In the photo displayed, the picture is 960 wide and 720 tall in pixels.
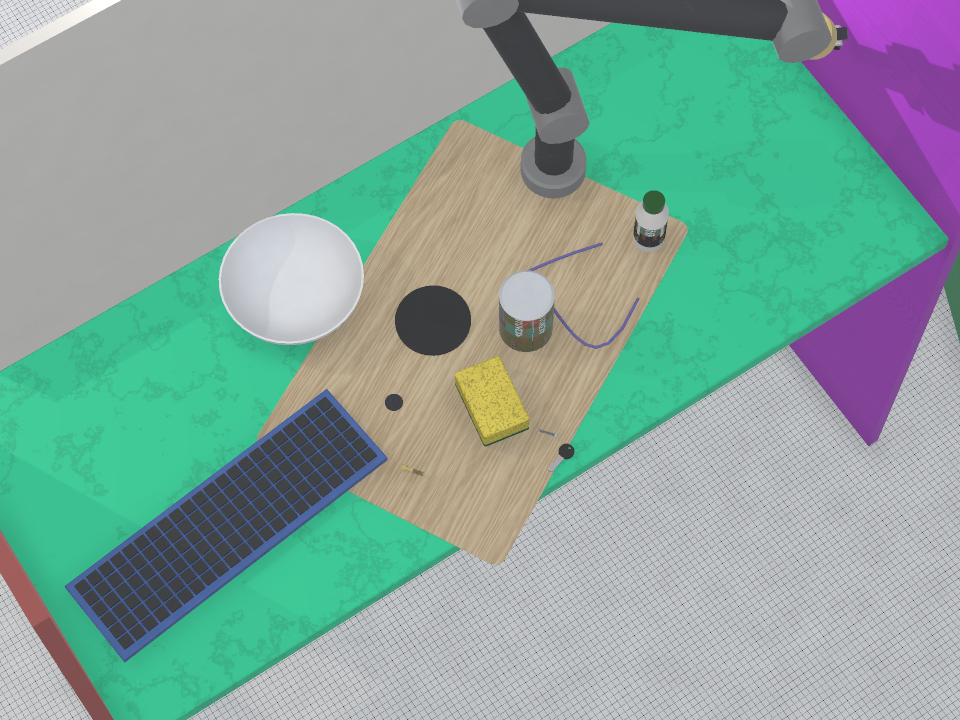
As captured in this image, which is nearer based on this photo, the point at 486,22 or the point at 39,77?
the point at 486,22

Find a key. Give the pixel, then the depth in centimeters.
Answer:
[562, 455], 291.3 centimeters

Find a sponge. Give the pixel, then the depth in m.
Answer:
(492, 401), 2.909 m

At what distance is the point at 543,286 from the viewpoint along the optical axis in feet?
9.503

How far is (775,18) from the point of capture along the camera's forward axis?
2691 mm

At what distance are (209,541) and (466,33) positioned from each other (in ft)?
3.174

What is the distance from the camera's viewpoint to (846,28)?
2.875 meters

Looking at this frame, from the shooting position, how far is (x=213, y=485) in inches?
113.53

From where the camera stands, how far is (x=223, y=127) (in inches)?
125.25

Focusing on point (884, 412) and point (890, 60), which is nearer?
point (890, 60)

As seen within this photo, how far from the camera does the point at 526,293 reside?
2.892 metres

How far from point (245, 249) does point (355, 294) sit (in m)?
0.169

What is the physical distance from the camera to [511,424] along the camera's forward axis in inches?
113.98

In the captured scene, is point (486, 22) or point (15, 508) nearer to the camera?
point (486, 22)

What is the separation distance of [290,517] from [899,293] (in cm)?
102.5

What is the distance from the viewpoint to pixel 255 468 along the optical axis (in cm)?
289.3

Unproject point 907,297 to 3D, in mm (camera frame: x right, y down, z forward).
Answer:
(641, -94, 3272)

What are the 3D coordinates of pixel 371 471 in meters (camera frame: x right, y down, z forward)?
(-0.144, 0.148, 2.903)

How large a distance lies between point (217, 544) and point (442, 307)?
0.453 meters
